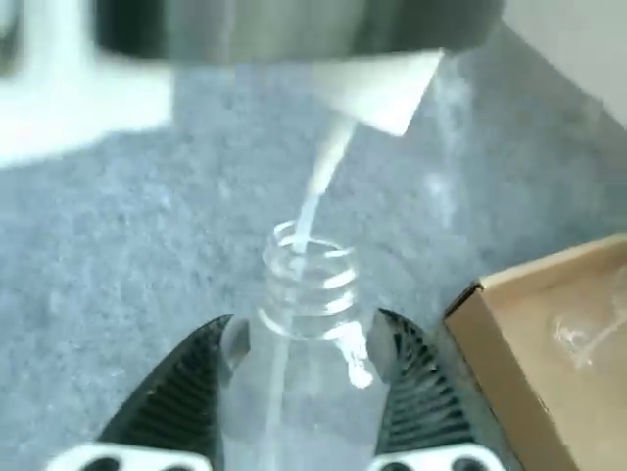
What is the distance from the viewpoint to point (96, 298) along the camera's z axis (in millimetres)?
217

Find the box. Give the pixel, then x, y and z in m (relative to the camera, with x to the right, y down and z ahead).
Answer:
(549,333), at (0.130, 0.056, 0.256)

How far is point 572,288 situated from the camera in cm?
27.8

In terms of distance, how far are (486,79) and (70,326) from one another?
0.37 metres

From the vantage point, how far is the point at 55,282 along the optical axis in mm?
217

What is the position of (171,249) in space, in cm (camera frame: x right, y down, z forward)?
(-8.3, 0.7, 24.1)

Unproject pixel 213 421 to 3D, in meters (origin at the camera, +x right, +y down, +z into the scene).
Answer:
(-0.022, 0.036, 0.086)

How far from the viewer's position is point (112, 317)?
0.701 feet

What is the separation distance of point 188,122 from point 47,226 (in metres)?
0.11

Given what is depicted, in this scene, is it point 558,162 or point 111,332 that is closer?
point 111,332

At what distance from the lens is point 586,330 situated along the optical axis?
0.26 metres

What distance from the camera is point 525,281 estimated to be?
0.24m

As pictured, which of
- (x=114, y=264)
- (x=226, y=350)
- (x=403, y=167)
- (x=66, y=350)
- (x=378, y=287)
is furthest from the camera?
(x=403, y=167)

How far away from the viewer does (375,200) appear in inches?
11.39

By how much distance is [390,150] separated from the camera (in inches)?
12.53

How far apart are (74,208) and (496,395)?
24.2 cm

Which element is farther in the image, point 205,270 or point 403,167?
point 403,167

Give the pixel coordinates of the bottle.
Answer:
(305,324)

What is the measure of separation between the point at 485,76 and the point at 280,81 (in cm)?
19.0
